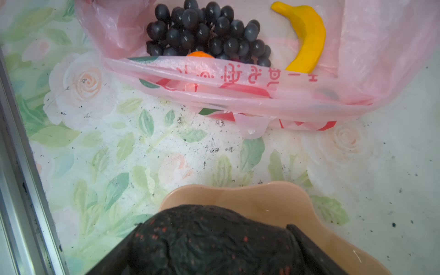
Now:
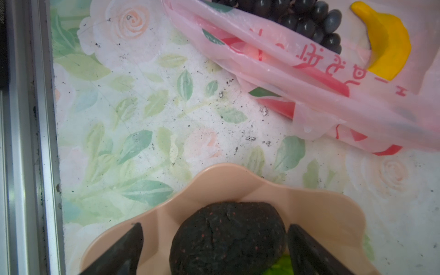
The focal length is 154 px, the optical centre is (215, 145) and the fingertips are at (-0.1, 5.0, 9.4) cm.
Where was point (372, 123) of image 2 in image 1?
[298, 111]
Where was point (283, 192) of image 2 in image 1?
[241, 192]
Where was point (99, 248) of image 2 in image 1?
out of view
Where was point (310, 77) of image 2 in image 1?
[236, 91]
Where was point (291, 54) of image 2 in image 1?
[216, 77]
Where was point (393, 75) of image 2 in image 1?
[316, 58]
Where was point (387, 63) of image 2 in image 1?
[308, 50]
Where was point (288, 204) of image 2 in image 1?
[249, 200]
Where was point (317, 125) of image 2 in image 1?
[257, 125]
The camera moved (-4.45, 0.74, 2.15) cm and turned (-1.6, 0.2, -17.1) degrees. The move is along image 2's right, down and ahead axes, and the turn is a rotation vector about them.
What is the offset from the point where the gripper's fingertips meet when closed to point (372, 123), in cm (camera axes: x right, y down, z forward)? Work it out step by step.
Match in image 1: (298, 111)
Lens distortion: small
Without the rotation = (298, 111) rotated by (1.6, -0.2, 17.1) degrees = (305, 133)
Parallax in x = 305 - 372 = -67 px
Pixels from centre = 305 - 215 = 90 px
Depth = (focal length * move right - pixels from centre * move ahead) / parallax = (154 * (-4.45) - 90 * 2.15) / (-67) = (-685.3 - 193.5) / (-67) = -878.8 / (-67) = 13.1 cm
Right of the camera = (x - centre x) * depth / focal length = (372 - 215) * 13.1 / 154 = 13.4 cm
Down from the camera = (y - centre y) * depth / focal length = (123 - 145) * 13.1 / 154 = -1.9 cm
Offset = (right, down, depth) - fingertips = (13.4, -1.9, 13.1) - (-0.1, 5.0, 9.4) = (13.5, -6.9, 3.7) cm
Would the fingertips close on that exact spot? no
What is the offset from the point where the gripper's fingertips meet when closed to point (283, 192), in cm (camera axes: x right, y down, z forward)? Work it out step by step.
Match in image 1: (241, 192)
Lens distortion: small
Without the rotation = (241, 192) rotated by (1.6, -0.2, 17.1) degrees = (226, 193)
Parallax in x = 226 - 283 = -57 px
Pixels from centre = 226 - 215 = 11 px
Depth = (focal length * move right - pixels from centre * move ahead) / parallax = (154 * (-4.45) - 11 * 2.15) / (-57) = (-685.3 - 23.65) / (-57) = -708.95 / (-57) = 12.4 cm
Right of the camera ≈ 5.4 cm
Down from the camera ≈ 3.5 cm
Offset = (right, down, depth) - fingertips = (5.4, 3.5, 12.4) - (-0.1, 5.0, 9.4) = (5.5, -1.5, 3.0) cm
Would the fingertips close on that exact spot? no
